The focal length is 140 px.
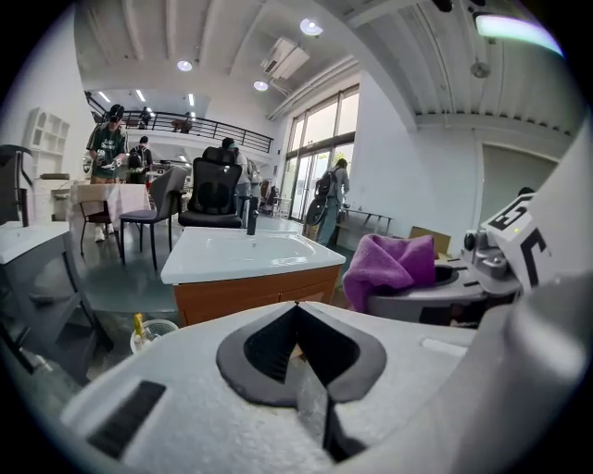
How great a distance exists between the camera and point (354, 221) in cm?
244.5

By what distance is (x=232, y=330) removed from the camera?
2.52 inches

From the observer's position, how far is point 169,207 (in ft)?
2.836

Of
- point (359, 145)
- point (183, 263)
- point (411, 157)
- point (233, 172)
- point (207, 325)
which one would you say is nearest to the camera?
point (207, 325)

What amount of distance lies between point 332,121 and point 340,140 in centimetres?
92.9

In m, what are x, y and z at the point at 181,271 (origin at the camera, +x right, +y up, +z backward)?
(-0.262, -0.085, -0.258)

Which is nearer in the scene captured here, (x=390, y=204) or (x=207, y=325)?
(x=207, y=325)

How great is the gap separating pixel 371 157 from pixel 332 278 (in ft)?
9.067

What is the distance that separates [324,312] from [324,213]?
6.381 ft

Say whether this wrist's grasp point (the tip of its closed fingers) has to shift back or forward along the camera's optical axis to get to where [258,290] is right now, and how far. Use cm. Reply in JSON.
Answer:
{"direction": "forward", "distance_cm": 26.8}

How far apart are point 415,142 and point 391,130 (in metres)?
0.529

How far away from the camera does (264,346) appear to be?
0.216ft

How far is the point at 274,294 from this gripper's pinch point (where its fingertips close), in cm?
34.6

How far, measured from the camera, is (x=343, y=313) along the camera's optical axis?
8.0 cm

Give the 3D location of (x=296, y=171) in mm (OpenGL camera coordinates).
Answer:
(-33, 2221, -4697)

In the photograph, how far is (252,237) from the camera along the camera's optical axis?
2.045ft

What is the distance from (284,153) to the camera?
5.128 m

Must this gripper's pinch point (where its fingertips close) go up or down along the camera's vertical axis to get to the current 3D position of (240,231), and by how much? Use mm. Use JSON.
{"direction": "up", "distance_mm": 66}

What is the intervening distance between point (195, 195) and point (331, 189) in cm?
161.0

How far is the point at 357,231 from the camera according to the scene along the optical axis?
2404 millimetres

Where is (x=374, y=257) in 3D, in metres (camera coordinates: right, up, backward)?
(0.070, -0.021, -0.115)

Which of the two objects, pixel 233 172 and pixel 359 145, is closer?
pixel 233 172

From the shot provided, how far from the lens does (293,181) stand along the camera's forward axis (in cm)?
483.8

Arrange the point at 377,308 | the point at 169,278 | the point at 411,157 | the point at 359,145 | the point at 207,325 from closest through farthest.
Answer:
the point at 207,325 < the point at 377,308 < the point at 169,278 < the point at 411,157 < the point at 359,145

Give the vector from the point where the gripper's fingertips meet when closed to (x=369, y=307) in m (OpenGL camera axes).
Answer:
(0.060, -0.016, -0.005)

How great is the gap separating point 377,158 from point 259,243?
9.070ft

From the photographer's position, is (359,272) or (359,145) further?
(359,145)
